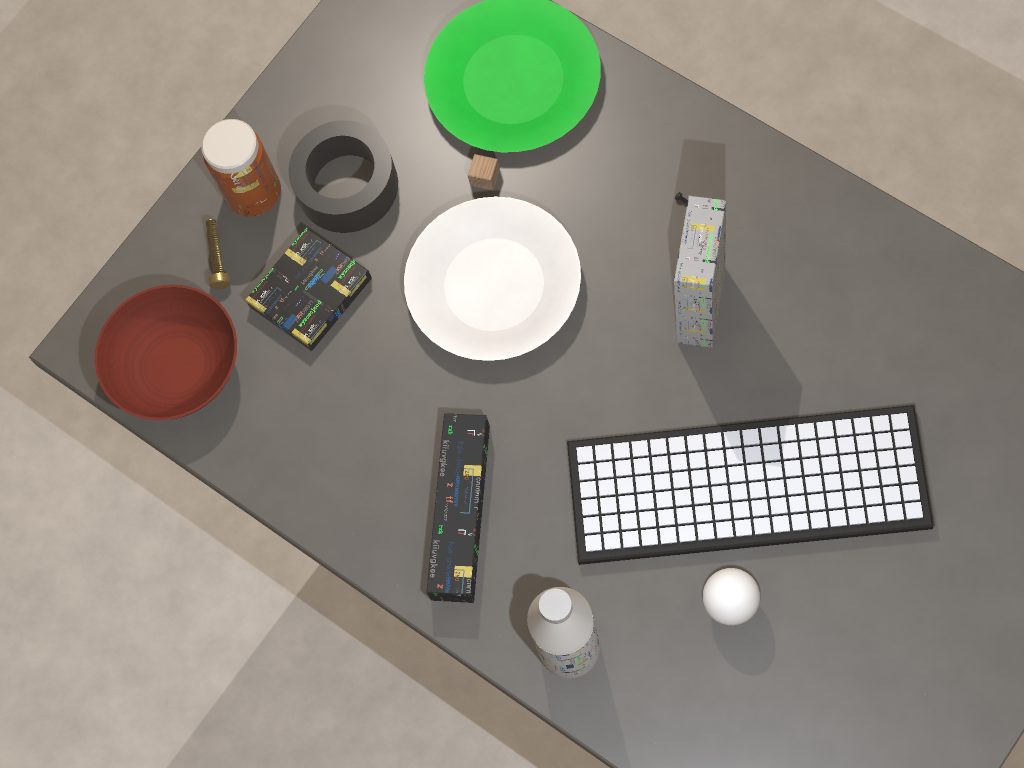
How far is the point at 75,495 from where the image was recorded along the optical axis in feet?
9.729

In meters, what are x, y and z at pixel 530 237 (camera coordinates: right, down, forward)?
(0.020, -0.158, 2.099)

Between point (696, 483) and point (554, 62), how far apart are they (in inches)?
20.53

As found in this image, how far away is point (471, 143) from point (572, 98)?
0.124 m

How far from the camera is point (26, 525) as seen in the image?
2.956 metres

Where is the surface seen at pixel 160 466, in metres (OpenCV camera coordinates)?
(-0.537, 0.126, 2.968)

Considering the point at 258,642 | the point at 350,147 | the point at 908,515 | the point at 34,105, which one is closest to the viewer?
the point at 908,515

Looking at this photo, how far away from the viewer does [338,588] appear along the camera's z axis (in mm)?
2874

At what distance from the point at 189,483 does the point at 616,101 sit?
1105 millimetres

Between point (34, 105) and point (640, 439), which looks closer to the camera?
point (640, 439)

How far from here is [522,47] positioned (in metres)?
2.186

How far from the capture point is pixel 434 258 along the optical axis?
2.099 meters

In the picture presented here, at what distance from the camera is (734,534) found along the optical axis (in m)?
1.959

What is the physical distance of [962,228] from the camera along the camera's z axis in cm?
297.3

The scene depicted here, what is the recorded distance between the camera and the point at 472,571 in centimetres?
195.3

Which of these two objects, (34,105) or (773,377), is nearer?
(773,377)

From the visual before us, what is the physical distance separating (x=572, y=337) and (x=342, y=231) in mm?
284

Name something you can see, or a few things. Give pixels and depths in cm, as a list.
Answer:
- plate [492, 278]: 209.2 cm
- bottle [564, 632]: 180.1 cm
